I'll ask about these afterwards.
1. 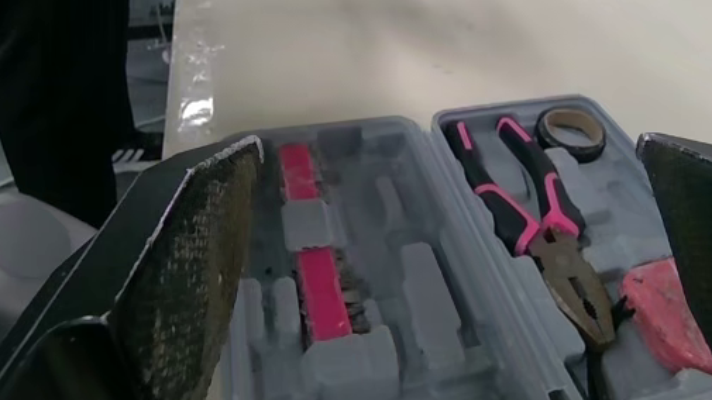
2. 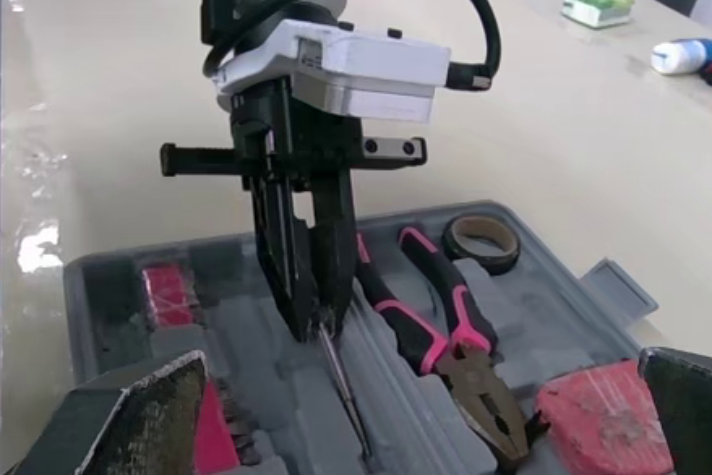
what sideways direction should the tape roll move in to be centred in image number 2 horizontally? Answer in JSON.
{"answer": "left"}
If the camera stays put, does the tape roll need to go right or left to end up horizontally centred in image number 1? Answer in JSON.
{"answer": "left"}
